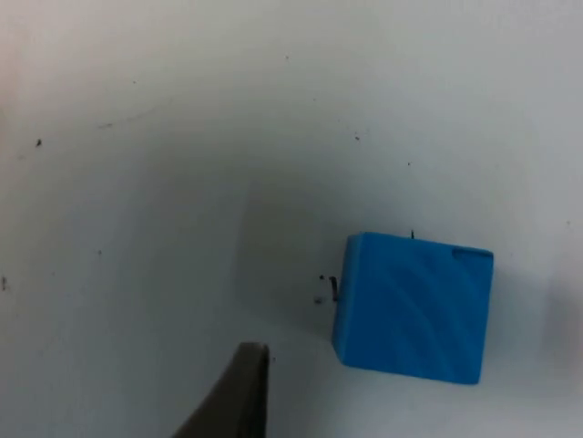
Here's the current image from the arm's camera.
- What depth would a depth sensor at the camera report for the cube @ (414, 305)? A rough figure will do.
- I'd estimate 0.20 m.
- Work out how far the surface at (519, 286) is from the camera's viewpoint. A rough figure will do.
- Roughly 0.25 m.
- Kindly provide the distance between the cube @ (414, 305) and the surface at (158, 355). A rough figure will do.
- They're about 0.11 m apart.
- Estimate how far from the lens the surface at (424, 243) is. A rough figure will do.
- The depth is 0.20 m.
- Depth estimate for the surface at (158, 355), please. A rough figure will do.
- It's about 0.24 m away.
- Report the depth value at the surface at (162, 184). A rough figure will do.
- I'd estimate 0.25 m.
